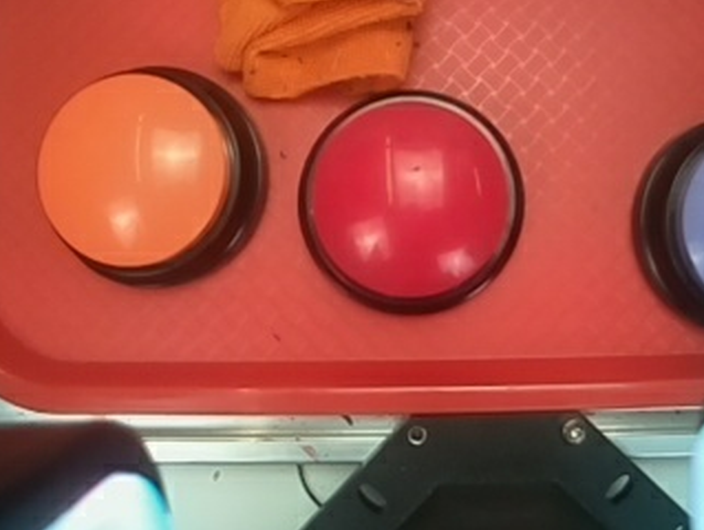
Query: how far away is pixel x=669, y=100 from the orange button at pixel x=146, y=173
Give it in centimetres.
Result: 21.0
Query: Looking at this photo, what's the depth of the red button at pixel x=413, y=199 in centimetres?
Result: 27.1
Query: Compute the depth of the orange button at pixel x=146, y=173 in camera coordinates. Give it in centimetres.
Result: 28.1
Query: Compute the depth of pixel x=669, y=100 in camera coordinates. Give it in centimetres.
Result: 28.3
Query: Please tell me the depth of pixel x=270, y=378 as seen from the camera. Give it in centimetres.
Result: 30.2
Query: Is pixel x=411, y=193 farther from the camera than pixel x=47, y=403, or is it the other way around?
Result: pixel x=47, y=403
